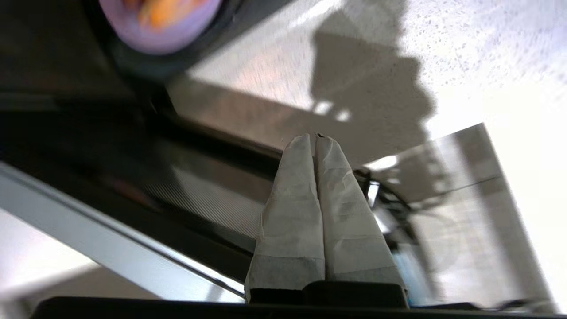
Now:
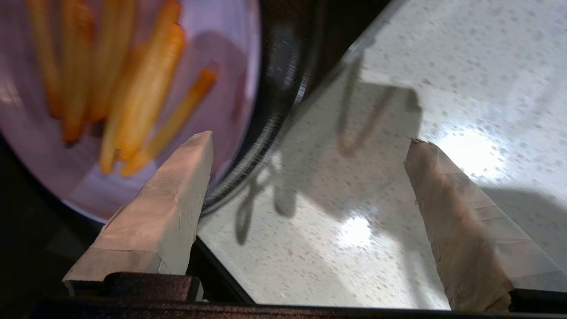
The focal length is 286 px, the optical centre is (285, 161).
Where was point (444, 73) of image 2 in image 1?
[308, 39]
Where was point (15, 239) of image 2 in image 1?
[75, 45]
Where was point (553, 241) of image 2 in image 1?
[328, 129]
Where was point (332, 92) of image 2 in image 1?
[261, 32]
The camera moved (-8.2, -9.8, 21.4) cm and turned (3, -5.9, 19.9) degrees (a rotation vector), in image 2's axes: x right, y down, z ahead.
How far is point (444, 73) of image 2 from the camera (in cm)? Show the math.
Same point in image 1: (308, 39)
Lens distortion: small
Without the rotation = (308, 39) rotated by (-3, 5.9, -19.9) degrees = (297, 50)
Disparity in x = 297 - 444 = -147 px
Pixels from centre = 297 - 285 = 12 px
Depth = (focal length * move right - pixels from centre * move ahead) / disparity = (286 * (-8.2) - 12 * 21.4) / (-147) = (-2345.2 - 256.8) / (-147) = -2602 / (-147) = 17.7 cm
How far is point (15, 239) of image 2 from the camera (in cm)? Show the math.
Same point in image 1: (75, 45)
Lens distortion: small
Without the rotation = (75, 45) rotated by (-3, 5.9, -19.9) degrees = (98, 136)
Disparity in y = 136 - 239 = -103 px
Pixels from centre = 136 - 161 = -25 px
Depth = (focal length * move down - pixels from centre * move ahead) / disparity = (286 * (-9.8) - (-25) * 21.4) / (-103) = (-2802.8 - (-535)) / (-103) = -2267.8 / (-103) = 22.0 cm
